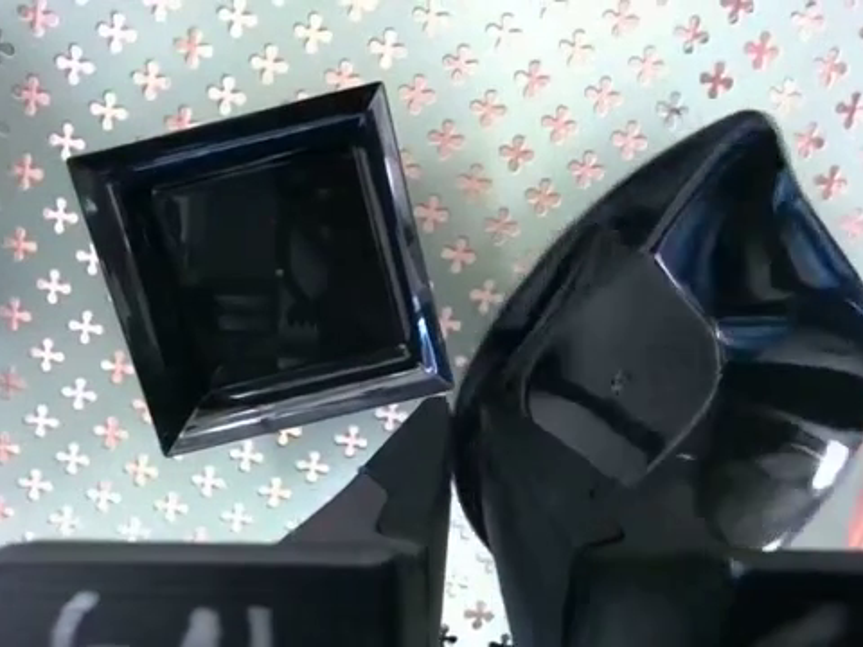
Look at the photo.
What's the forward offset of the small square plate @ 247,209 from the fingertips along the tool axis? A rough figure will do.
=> The fingertips would draw level with the small square plate @ 247,209 after a forward move of 3 centimetres.
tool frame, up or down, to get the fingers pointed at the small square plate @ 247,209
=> In the tool frame, pointing straight at the small square plate @ 247,209 requires the gripper to move up.
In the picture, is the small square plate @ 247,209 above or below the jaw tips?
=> In the picture, the small square plate @ 247,209 is above the jaw tips.
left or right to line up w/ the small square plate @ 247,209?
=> To bring the tool in line with the small square plate @ 247,209, nudge it left.
